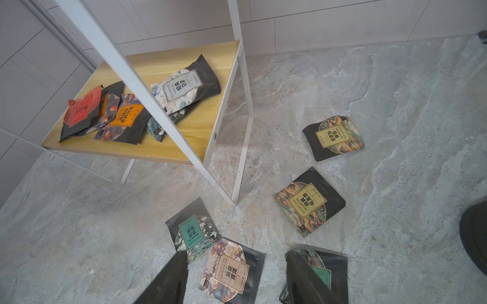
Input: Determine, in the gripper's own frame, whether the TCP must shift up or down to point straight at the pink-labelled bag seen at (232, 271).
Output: down
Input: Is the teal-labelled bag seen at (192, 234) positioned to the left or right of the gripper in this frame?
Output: left
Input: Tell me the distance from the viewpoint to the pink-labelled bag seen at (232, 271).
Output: approx. 0.273 metres
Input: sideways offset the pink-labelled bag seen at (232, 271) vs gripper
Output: 0.007 metres left
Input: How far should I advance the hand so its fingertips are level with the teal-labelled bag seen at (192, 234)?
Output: approx. 0.161 metres
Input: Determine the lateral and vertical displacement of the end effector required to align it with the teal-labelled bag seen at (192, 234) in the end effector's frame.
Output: 0.082 metres left and 0.164 metres down
